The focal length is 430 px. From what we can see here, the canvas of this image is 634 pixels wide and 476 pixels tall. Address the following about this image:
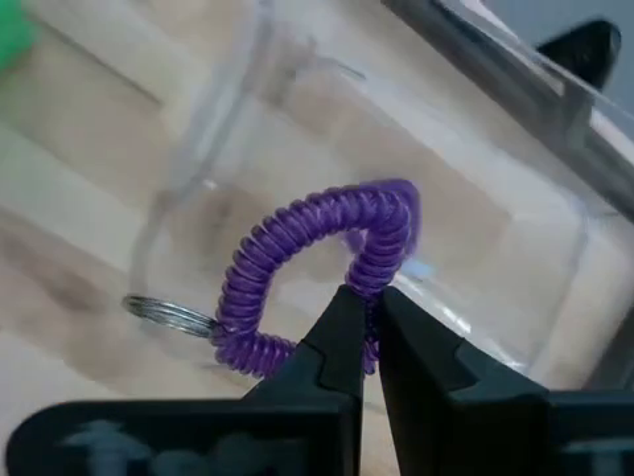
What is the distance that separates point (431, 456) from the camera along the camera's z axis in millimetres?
65

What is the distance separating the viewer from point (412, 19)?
25.8 centimetres

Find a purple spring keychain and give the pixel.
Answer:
(300,263)

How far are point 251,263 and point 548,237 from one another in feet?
0.815

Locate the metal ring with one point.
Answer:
(160,314)

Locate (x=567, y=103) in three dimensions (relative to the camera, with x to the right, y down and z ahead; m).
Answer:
(0.155, -0.083, 0.258)

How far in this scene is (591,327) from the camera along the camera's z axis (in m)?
0.290

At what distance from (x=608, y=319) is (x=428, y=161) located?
0.173 metres

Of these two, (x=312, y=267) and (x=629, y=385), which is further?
(x=629, y=385)

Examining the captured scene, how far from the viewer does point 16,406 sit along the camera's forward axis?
233mm

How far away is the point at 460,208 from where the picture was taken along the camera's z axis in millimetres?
271

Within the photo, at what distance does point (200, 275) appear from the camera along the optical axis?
24.7 centimetres

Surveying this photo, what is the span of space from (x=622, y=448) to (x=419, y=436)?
0.041m

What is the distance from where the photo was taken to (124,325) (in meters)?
0.241

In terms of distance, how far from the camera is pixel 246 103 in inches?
9.72

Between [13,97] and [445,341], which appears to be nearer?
[445,341]

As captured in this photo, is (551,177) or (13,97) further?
(551,177)

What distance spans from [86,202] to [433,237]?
20.1 cm

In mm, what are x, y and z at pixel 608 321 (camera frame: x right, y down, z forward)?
(205, 59, 292)
